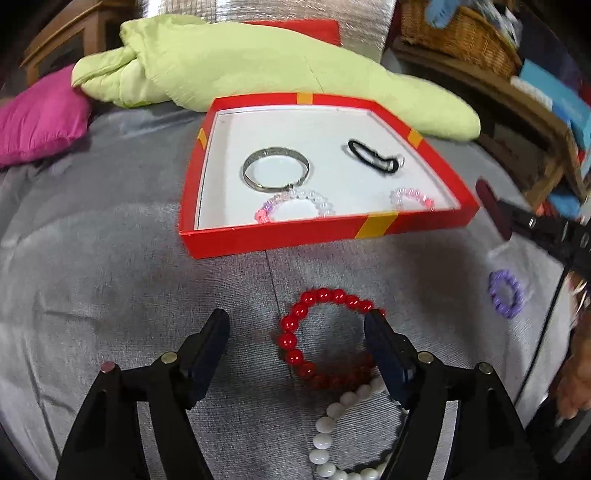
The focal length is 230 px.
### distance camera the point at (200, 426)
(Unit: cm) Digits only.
8.5

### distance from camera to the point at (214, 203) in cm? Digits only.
17.7

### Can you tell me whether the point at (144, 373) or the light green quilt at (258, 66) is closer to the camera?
point at (144, 373)

